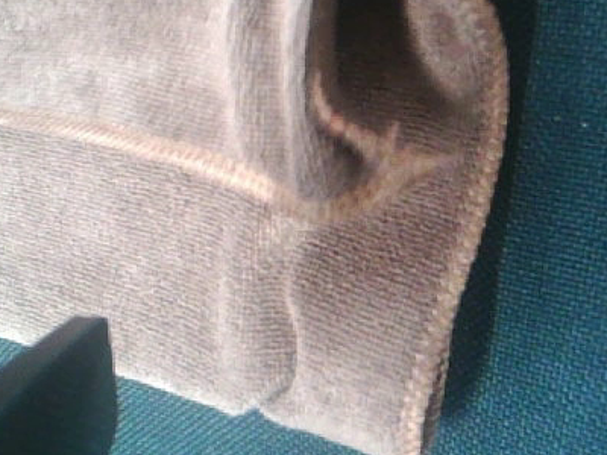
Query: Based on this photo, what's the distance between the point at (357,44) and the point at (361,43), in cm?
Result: 0.1 centimetres.
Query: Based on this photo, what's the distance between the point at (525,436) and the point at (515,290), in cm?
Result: 3.2 centimetres.
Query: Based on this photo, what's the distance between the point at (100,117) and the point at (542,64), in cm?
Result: 9.3 centimetres.
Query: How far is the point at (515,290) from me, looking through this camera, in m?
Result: 0.152 metres.
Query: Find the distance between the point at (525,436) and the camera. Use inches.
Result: 6.3 inches.
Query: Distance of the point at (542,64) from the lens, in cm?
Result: 13.6 centimetres.
